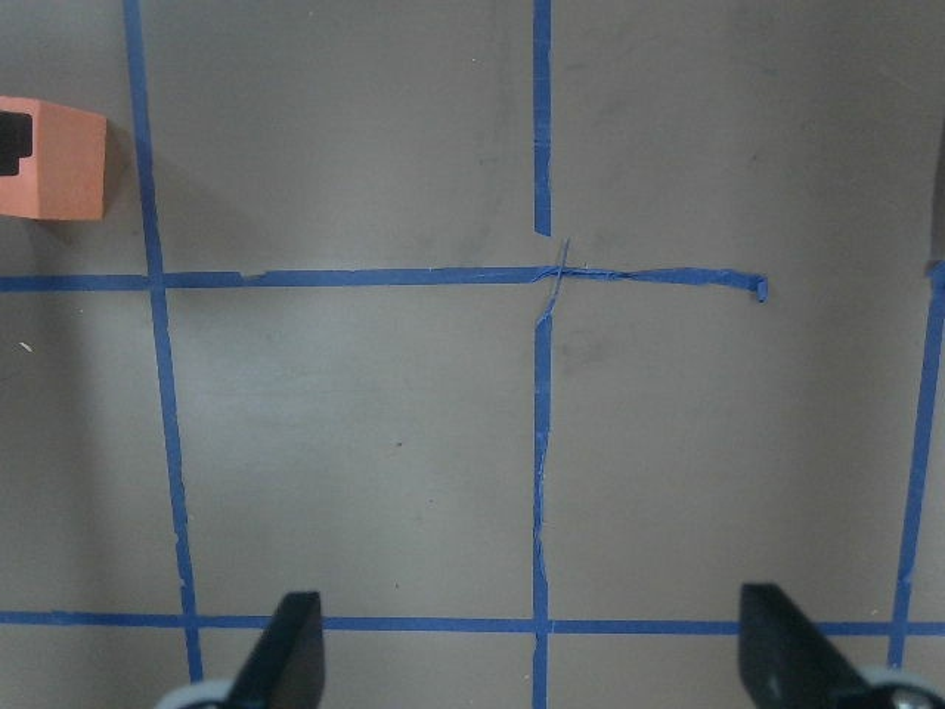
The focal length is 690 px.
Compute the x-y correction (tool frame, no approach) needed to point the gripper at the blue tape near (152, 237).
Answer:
Left by 216 millimeters / up by 104 millimeters
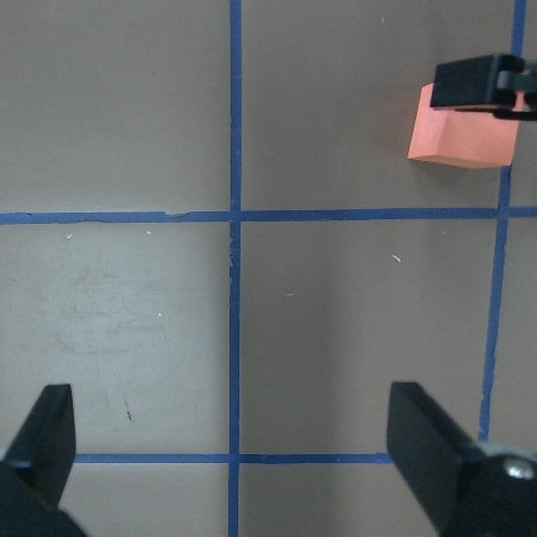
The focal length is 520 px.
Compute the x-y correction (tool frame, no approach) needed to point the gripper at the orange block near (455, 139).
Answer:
Right by 186 millimeters / up by 85 millimeters
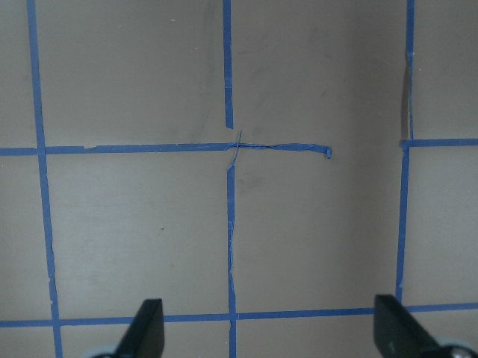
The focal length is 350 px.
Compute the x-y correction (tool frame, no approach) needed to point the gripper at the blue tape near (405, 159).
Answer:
Right by 209 millimeters / up by 53 millimeters
